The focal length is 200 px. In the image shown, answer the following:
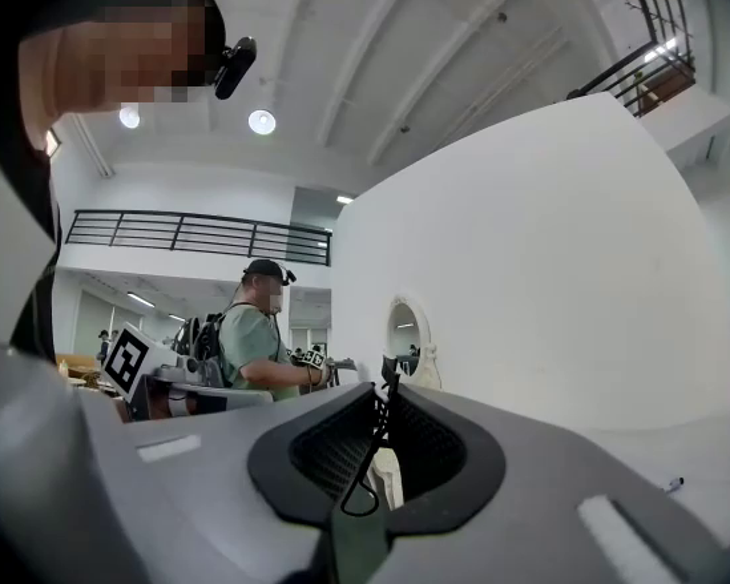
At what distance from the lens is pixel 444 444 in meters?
0.064

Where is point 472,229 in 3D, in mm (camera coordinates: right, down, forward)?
(590, -349, 984)

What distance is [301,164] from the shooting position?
4.370 m

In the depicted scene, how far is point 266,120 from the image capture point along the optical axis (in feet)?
9.251

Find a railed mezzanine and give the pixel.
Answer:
(189,237)

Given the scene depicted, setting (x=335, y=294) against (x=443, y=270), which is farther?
(x=335, y=294)

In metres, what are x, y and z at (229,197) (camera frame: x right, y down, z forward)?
(-2.847, -1.928, 3.581)

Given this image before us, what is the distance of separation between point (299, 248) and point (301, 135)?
303.4 cm

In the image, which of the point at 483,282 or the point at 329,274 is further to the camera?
the point at 329,274

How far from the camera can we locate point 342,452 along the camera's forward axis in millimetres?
80

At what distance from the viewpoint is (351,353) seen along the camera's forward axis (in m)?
2.533

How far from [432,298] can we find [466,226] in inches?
19.54

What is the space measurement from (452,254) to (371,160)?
5.063 m

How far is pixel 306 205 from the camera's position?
4.552 m

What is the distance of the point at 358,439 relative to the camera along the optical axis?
0.300ft

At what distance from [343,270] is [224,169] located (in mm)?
3747

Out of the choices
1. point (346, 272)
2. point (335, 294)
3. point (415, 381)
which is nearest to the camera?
point (415, 381)

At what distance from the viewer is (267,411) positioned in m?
0.074
